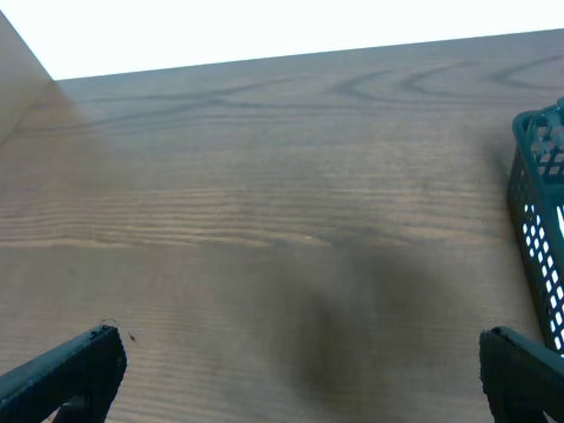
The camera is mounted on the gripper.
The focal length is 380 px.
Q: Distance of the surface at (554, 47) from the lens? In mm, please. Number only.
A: 496
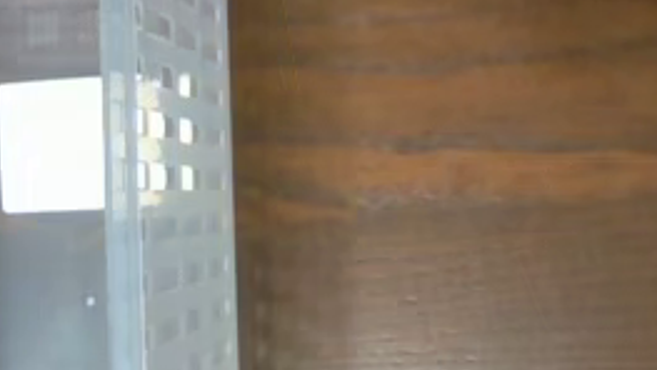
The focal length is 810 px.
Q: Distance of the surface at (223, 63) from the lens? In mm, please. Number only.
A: 277
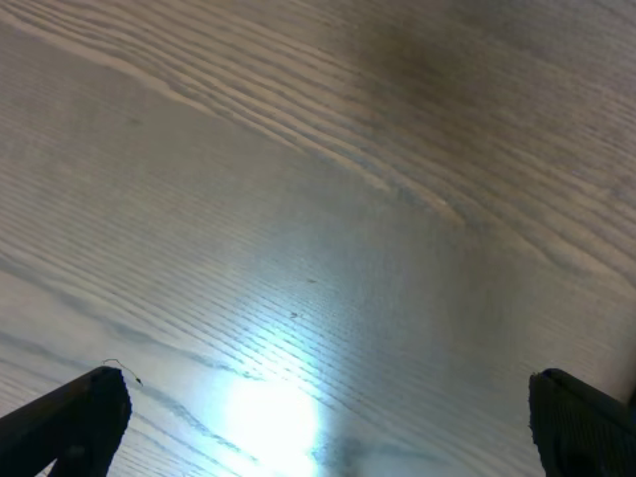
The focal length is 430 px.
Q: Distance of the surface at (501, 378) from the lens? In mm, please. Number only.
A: 342
